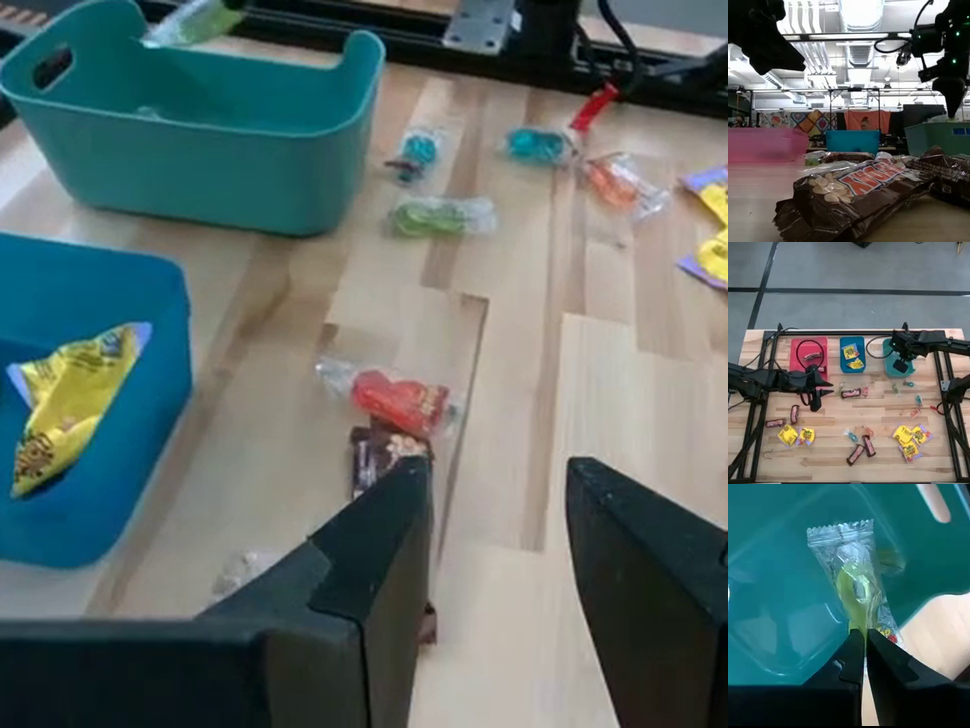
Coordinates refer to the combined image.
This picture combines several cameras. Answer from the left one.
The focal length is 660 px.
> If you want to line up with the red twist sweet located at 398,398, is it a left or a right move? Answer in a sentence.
For alignment with the red twist sweet located at 398,398, the direction of travel is left.
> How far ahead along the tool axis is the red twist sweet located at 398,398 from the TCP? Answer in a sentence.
Depth-wise, along the approach, the red twist sweet located at 398,398 lies in front of the fingers by 7.8 inches.
